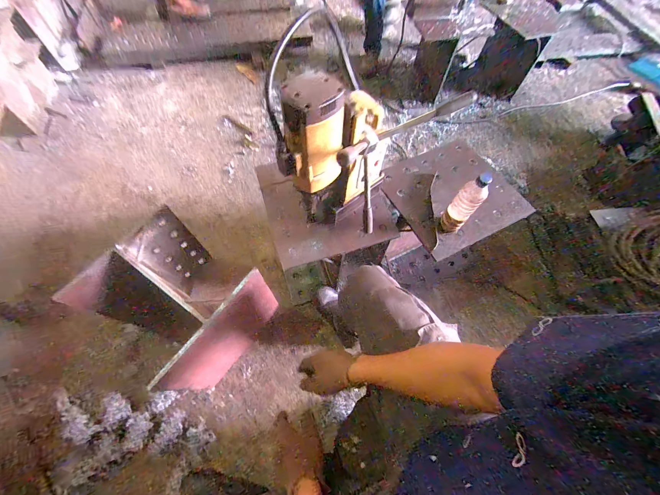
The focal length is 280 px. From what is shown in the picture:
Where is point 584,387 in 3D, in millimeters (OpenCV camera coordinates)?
(245, 134, 268)

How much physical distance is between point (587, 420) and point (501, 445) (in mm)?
105

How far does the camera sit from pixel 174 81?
1.95m

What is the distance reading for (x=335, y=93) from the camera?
1.622 ft

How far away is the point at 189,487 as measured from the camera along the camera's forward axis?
908 mm

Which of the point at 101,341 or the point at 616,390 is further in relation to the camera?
the point at 101,341

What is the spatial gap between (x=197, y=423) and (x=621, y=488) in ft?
3.61

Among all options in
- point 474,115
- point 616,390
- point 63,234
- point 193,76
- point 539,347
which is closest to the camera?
point 616,390

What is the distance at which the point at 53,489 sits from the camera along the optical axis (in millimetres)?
907

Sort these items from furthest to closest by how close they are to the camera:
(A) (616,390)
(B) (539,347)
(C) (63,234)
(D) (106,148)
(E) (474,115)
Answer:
(E) (474,115) → (D) (106,148) → (C) (63,234) → (B) (539,347) → (A) (616,390)

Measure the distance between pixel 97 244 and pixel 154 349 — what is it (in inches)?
25.98

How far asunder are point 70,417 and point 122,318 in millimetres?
341

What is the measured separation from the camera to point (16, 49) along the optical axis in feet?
5.12

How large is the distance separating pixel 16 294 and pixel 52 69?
1741 mm

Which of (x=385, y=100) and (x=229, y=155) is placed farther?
(x=385, y=100)

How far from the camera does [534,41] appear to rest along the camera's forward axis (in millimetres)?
1637

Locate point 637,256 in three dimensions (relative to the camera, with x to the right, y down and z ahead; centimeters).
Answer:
(46.3, 1.3, 41.9)

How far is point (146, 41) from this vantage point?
6.537 ft

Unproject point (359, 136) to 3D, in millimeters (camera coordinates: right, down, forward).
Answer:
(64, -243, 612)

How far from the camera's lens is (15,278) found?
112.3cm

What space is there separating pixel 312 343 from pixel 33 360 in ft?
3.77

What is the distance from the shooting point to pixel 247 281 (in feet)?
2.63
